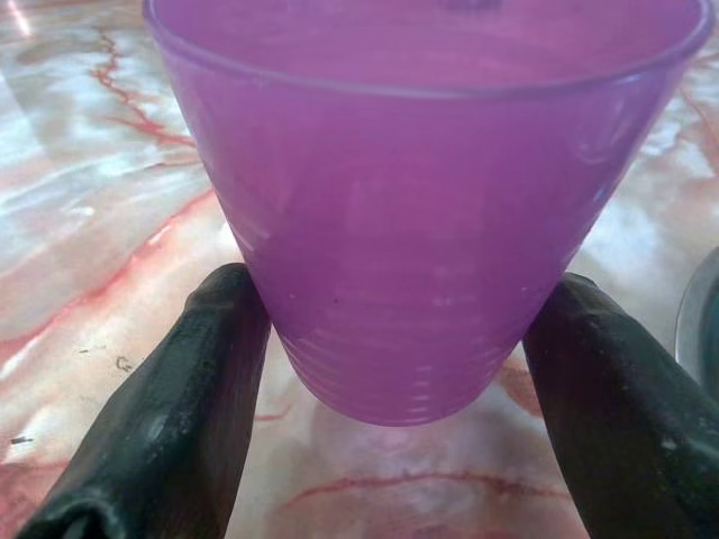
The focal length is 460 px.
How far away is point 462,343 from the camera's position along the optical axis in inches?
2.82

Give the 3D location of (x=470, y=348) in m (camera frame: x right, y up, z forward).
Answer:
(0.018, -0.014, 0.074)

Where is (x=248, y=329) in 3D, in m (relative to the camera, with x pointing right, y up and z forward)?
(-0.020, -0.011, 0.079)

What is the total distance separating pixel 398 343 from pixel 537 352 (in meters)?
0.032

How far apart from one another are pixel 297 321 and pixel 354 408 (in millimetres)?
38

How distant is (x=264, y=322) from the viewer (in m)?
0.092

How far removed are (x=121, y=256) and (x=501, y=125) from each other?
0.181m

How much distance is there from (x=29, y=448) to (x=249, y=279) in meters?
0.095

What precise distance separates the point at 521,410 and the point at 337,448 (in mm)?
53

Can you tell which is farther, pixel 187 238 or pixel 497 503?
pixel 187 238

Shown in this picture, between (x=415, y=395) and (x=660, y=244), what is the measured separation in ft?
0.486

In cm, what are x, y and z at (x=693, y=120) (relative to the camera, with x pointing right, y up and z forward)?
(19.3, 8.3, 26.6)

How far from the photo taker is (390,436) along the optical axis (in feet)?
0.410

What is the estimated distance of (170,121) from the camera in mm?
281

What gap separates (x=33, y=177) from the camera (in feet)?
0.777

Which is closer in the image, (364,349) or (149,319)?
(364,349)

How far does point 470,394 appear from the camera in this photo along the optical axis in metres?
0.105

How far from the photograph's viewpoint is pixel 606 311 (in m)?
0.072

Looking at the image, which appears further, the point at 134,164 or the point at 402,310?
the point at 134,164

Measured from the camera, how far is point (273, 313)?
0.082 meters

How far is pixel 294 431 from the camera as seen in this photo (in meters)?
0.127

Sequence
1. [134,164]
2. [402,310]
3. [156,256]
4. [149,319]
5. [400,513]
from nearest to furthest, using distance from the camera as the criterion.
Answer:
1. [402,310]
2. [400,513]
3. [149,319]
4. [156,256]
5. [134,164]

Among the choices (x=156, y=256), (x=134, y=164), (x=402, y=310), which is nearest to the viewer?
(x=402, y=310)
